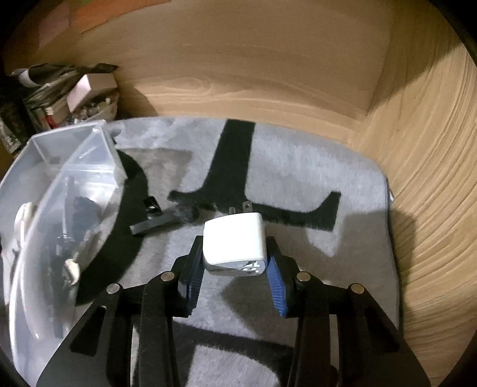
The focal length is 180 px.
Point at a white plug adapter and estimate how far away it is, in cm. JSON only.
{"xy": [234, 247], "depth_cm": 9.3}
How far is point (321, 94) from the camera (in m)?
0.217
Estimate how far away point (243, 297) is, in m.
0.121
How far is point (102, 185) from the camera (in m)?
0.174
